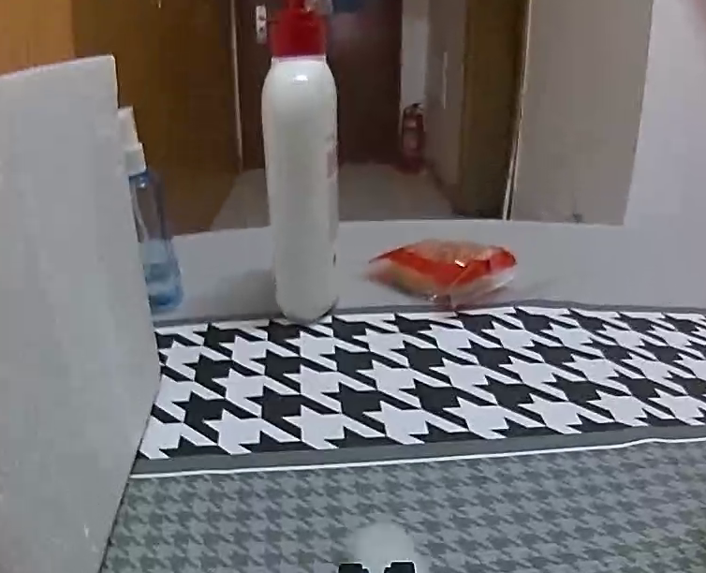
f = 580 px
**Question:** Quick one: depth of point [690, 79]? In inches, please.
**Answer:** about 44.1 in

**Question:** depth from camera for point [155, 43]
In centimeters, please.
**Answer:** about 180.2 cm

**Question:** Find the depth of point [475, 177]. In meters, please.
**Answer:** about 2.779 m

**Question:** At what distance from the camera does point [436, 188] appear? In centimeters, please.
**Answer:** about 331.4 cm

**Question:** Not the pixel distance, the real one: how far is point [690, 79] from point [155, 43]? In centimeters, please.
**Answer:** about 161.3 cm

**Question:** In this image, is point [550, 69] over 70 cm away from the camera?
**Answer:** yes

